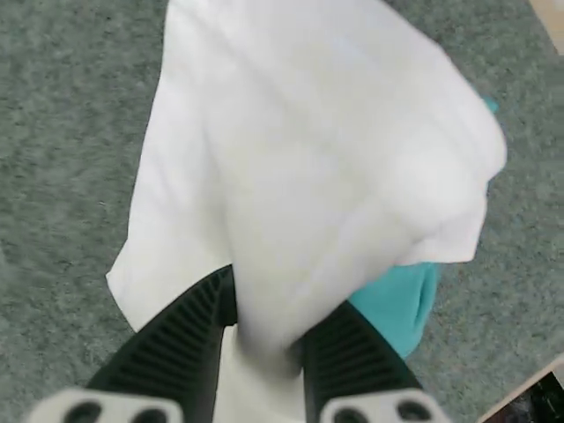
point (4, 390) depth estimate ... 25.6 centimetres
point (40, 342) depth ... 25.8 centimetres
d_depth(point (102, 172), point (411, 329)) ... 6.5 centimetres
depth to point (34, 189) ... 25.4 centimetres
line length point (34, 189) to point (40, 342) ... 9.9 centimetres
